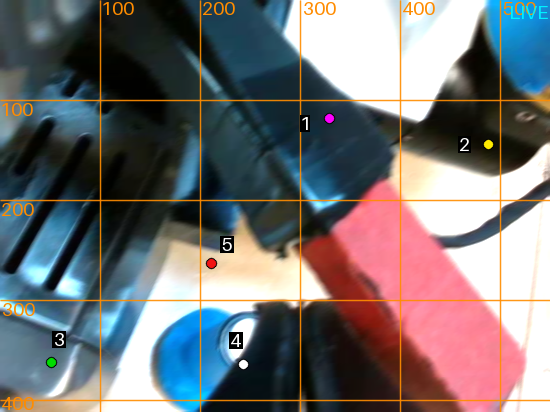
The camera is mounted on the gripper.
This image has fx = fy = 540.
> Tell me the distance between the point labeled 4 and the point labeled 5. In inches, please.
8.0
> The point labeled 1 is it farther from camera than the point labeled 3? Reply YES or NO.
NO.
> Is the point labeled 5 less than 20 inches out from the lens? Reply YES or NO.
YES.
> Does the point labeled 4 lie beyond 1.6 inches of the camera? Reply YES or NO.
YES.
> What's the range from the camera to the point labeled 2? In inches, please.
7.1
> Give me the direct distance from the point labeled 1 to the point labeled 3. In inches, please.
5.8
